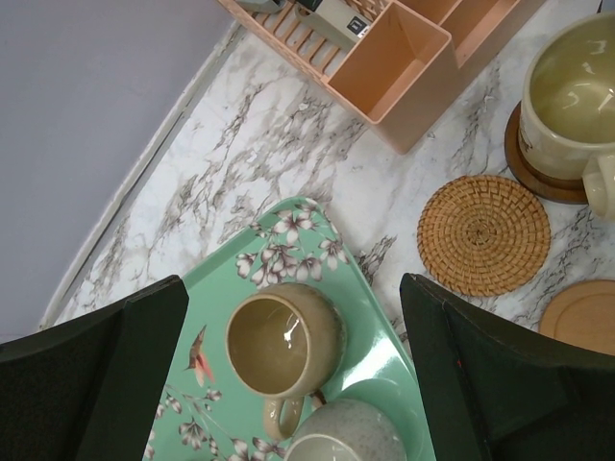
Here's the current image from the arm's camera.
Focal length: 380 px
Input: Tell me if point (203, 316) is beyond 9 inches from the camera. Yes or no?
Output: yes
Input: Distance of point (314, 33) from the lens? Tell me briefly.
Output: Close to 17.0 inches.
Input: What's the distance between point (601, 47) and point (2, 283)? Tell me briefly.
Output: Looks like 28.9 inches.
Input: How far into the scene is point (466, 386), counting from the camera? Tell me briefly.
Output: Roughly 3.5 inches from the viewpoint.
